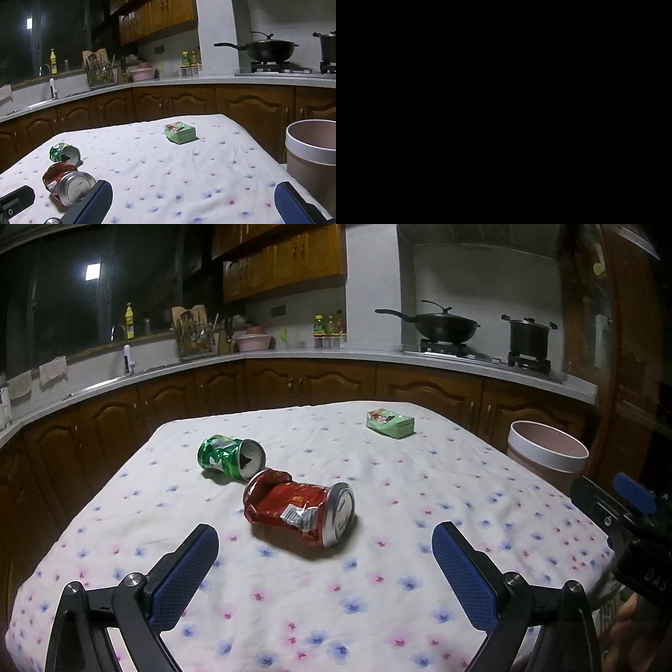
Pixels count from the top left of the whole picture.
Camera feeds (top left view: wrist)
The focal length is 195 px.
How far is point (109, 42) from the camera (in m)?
2.14
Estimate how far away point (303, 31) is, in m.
1.10
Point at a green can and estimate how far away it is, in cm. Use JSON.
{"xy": [65, 152], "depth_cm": 36.2}
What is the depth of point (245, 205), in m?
0.23
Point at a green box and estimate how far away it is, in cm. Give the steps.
Location: (181, 132)
Edges: (166, 136), (195, 128)
Size in the image = √((195 − 166)² + (136 − 128)²) = 30 px
Real size ≈ 7.7 cm
Depth = focal length × real size / size in the image = 195 × 7.7 / 30 = 50.0 cm
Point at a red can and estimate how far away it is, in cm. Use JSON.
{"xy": [69, 184], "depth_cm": 23.7}
